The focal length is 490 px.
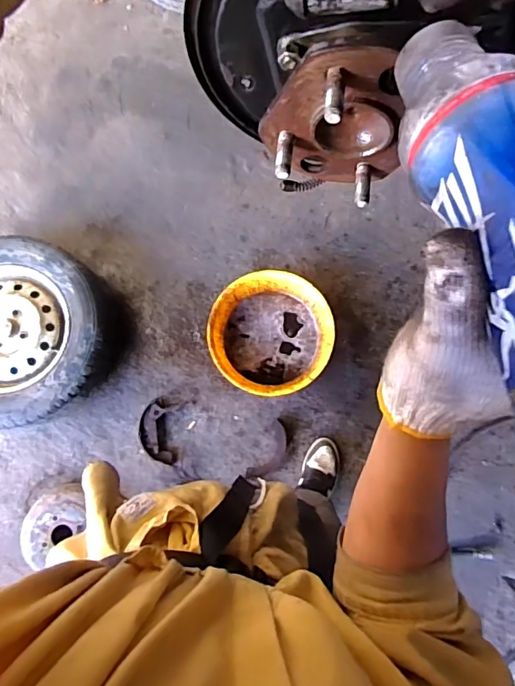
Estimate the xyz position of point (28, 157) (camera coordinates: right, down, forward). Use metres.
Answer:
(-0.781, -0.635, 1.670)

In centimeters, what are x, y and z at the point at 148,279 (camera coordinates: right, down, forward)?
(-34.8, -20.4, 157.2)

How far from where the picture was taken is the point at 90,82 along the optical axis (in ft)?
5.536

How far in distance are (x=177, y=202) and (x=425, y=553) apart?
1.446m

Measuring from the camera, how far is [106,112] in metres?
1.659

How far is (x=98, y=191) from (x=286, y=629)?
1588mm

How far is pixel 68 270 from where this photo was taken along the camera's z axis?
4.545 ft

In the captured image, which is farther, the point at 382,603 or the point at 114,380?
the point at 114,380

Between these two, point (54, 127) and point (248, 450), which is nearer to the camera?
point (248, 450)

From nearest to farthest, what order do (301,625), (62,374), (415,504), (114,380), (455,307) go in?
(455,307), (301,625), (415,504), (62,374), (114,380)

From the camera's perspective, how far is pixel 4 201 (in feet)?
5.311

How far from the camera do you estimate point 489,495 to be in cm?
140.7

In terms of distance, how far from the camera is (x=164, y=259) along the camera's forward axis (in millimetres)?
1577

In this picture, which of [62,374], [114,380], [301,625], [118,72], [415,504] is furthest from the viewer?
[118,72]

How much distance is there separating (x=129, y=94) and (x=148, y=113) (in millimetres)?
107

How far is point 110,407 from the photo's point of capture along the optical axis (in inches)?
58.84

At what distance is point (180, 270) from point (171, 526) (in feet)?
3.855

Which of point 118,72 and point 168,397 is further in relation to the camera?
point 118,72

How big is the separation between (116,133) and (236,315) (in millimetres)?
766

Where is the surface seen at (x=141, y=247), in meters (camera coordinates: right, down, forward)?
(-0.378, -0.314, 1.594)

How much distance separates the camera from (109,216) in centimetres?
160.6

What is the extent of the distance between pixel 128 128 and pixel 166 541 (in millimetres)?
1544

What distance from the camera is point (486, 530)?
4.554ft
